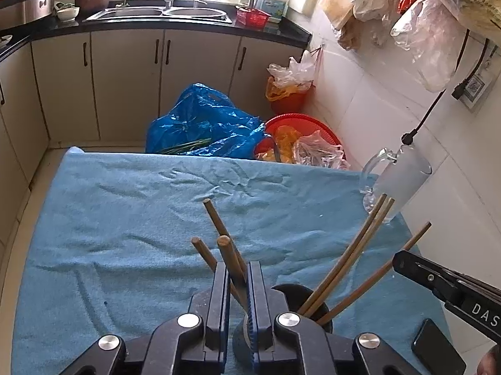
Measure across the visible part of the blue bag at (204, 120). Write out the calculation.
Physical size ≈ 29.3 cm
Opposite edges: (159, 117), (264, 124)
Apparent size = sqrt((264 - 159)^2 + (124 - 117)^2) = 105 px
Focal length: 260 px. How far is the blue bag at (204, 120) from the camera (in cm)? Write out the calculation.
Depth = focal length * physical size / apparent size = 260 * 29.3 / 105 = 72.6 cm
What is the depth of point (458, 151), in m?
0.446
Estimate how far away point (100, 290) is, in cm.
27.8
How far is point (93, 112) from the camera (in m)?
1.218
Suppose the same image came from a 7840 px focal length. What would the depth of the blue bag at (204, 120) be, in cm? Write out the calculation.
Depth = focal length * physical size / apparent size = 7840 * 29.3 / 105 = 2187.7 cm
